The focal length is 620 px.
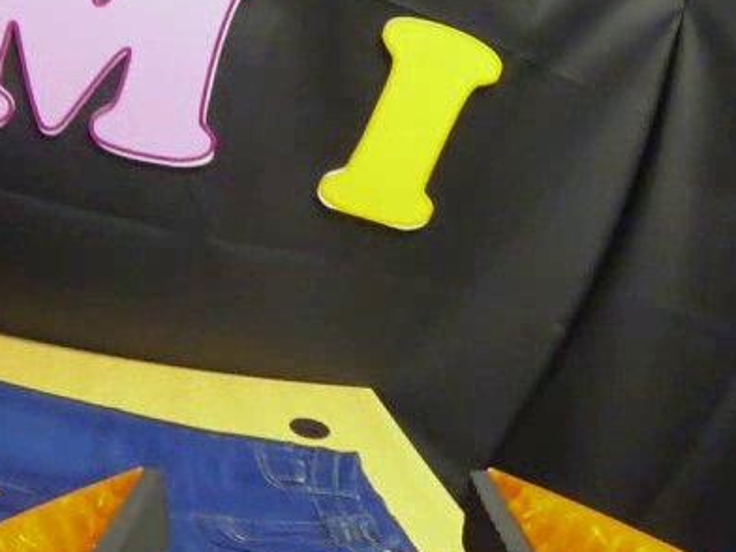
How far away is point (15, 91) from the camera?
493 mm

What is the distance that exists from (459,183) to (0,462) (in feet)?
1.98

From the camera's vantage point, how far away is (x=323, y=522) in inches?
20.64

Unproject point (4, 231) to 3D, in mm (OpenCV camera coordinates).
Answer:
(-397, -47, 572)

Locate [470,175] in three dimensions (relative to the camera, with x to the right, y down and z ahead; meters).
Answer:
(0.126, -0.135, 0.711)

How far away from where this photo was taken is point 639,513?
30.02 inches

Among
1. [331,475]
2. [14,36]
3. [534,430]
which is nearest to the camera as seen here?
[14,36]

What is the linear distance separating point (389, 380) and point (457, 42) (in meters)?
0.53

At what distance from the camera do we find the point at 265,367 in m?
0.79

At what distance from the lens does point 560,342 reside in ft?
2.83

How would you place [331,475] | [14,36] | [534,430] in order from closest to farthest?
[14,36] → [331,475] → [534,430]

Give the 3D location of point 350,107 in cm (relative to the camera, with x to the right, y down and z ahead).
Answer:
(-1.7, -20.5, 62.4)

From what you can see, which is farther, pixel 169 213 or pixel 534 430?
pixel 534 430

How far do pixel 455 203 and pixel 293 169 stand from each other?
0.684ft

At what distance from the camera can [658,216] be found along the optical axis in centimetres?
74.1

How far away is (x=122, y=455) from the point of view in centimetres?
53.3

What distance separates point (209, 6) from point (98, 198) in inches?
10.10

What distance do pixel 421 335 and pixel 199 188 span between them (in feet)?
1.26

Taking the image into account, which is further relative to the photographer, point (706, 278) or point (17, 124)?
point (706, 278)

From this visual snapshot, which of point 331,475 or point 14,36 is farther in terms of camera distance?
point 331,475

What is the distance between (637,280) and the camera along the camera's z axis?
2.526 ft

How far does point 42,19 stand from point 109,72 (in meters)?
0.09

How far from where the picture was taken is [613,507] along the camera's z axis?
0.79 meters
